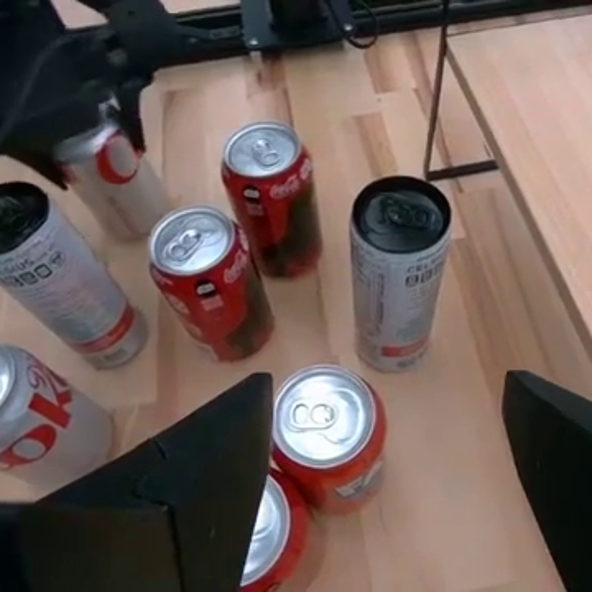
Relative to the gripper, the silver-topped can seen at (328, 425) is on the left.
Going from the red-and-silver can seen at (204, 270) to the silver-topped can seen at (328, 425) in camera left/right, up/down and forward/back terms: 7.6 cm to the right, 8.1 cm down and 5.2 cm back.
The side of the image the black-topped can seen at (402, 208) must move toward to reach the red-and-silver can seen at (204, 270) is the left.
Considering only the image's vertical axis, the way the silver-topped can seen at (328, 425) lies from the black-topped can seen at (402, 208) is down.
